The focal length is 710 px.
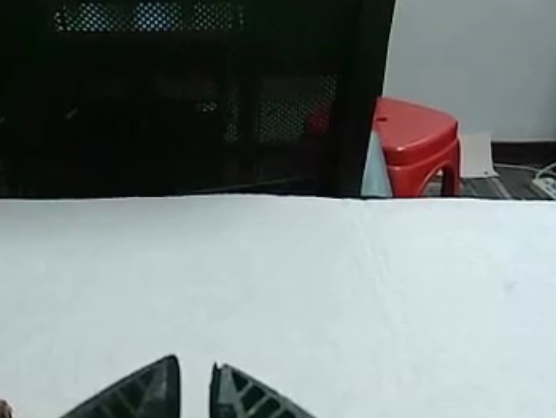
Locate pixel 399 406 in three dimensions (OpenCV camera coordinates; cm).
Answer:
(5.4, 8.8, 31.8)

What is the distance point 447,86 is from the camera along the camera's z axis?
233.5 centimetres

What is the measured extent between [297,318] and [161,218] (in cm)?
13.4

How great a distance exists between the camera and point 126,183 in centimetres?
67.2

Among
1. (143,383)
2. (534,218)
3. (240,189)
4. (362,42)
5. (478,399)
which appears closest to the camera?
(143,383)

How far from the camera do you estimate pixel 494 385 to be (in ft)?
1.095

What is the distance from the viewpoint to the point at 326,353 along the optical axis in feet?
1.144

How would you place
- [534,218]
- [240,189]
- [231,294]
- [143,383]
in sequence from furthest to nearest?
[240,189] → [534,218] → [231,294] → [143,383]

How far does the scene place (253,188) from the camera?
2.261 ft

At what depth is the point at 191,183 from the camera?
0.679m

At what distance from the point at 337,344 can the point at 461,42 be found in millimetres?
2046

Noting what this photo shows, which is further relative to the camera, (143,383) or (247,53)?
(247,53)

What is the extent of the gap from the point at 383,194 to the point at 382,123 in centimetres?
86.4

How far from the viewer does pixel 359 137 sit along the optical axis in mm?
649

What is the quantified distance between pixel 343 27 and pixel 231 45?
3.47 inches

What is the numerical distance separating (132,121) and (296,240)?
0.825 feet

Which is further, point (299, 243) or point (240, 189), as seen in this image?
point (240, 189)

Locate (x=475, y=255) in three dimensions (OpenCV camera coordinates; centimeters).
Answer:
(11.8, 2.8, 43.7)

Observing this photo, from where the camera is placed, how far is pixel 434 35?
223.9 centimetres

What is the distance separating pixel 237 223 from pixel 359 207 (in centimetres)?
8.4

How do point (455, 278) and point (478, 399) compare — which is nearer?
point (478, 399)

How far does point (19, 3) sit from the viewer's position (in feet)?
1.798

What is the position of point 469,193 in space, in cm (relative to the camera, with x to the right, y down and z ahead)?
(58.6, -4.6, 226.3)
